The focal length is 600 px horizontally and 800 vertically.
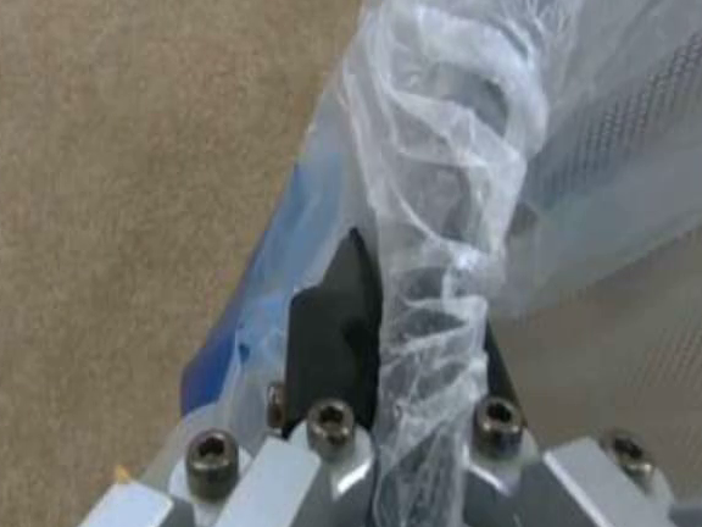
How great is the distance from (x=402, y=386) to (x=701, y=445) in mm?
173

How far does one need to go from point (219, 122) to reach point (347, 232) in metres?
0.379

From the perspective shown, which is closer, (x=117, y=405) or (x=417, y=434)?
(x=417, y=434)

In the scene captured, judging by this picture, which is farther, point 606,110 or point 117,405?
point 117,405

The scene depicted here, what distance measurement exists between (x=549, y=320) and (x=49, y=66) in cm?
41.7

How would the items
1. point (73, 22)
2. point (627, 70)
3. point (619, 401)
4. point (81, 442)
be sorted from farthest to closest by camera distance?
point (73, 22) > point (81, 442) > point (619, 401) > point (627, 70)

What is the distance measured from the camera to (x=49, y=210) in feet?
1.436

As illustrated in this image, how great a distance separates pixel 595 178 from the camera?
206 millimetres

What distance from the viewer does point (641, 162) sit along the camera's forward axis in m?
0.204

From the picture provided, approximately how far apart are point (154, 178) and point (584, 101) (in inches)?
14.31

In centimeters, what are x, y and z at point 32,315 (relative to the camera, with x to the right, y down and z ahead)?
(-22.3, 2.7, 41.1)

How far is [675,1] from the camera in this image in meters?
0.163

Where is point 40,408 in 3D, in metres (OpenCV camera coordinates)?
(-0.208, 0.073, 0.394)

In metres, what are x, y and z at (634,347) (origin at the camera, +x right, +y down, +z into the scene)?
(0.109, 0.024, 0.235)

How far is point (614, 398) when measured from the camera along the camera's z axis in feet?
0.789

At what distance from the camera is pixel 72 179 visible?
44.9 centimetres

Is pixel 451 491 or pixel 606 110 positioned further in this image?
pixel 606 110

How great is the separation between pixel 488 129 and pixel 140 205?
1.258 ft

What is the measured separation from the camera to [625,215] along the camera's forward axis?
21.7 centimetres

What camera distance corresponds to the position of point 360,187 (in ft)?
0.430

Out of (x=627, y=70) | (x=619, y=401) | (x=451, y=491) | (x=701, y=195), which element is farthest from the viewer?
(x=619, y=401)

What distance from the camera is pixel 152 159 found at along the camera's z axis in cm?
47.0

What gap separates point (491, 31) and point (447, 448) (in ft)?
0.206
